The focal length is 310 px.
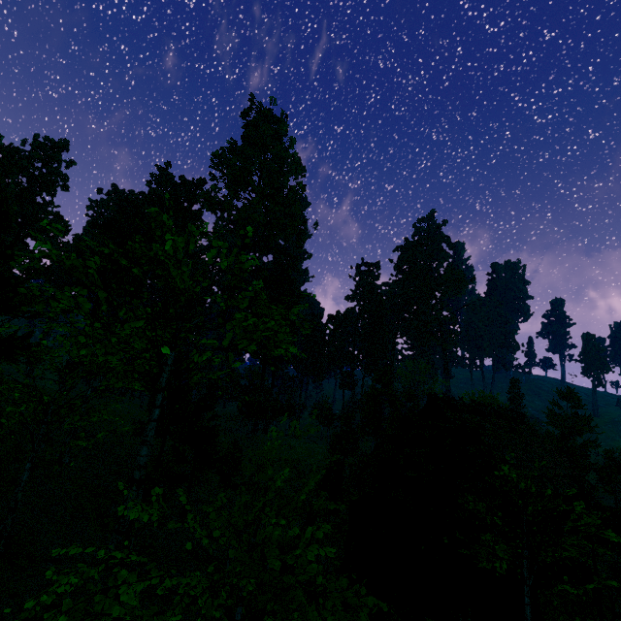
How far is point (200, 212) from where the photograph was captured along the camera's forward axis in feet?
172

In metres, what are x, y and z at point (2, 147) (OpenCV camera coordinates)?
(-32.28, -17.13, 32.53)

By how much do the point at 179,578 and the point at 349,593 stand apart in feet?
7.59

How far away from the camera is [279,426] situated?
222 ft

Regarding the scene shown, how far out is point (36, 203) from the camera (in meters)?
40.2

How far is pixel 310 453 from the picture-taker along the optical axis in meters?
37.4

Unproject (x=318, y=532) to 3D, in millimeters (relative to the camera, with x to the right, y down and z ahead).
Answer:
(92, 2484, 3479)

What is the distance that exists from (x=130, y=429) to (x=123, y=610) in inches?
429

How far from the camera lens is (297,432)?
5.14 m

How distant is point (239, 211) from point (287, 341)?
3933 cm

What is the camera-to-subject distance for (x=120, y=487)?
485cm

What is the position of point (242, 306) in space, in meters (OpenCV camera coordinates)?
(-3.72, -0.24, 16.91)

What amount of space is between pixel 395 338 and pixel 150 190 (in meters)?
51.8

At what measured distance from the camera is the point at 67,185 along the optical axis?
137 feet

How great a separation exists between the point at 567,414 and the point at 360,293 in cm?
3833

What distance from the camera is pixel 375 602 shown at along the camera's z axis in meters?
4.32

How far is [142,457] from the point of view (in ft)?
40.6

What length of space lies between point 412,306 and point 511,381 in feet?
80.5
